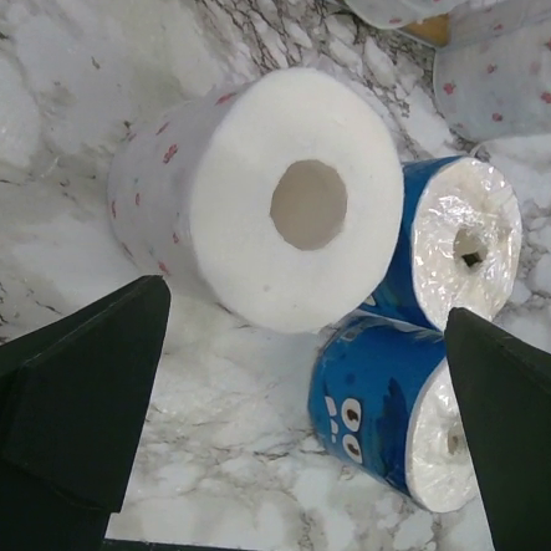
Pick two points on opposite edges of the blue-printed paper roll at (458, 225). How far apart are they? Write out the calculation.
Actual size ≈ 10.4 cm
Endpoints: (428, 327), (478, 160)
Size in pixels = sqrt((478 - 428)^2 + (327 - 160)^2) = 174 px
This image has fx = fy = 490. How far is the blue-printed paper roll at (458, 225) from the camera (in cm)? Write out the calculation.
Distance from the camera = focal length * actual size / size in pixels = 490 * 10.4 / 174 = 29.3 cm
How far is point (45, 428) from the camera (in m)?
0.086
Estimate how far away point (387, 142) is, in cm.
22.7
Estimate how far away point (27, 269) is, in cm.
24.5
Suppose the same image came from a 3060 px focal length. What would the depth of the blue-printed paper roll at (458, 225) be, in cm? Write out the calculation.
Distance from the camera = focal length * actual size / size in pixels = 3060 * 10.4 / 174 = 182.9 cm
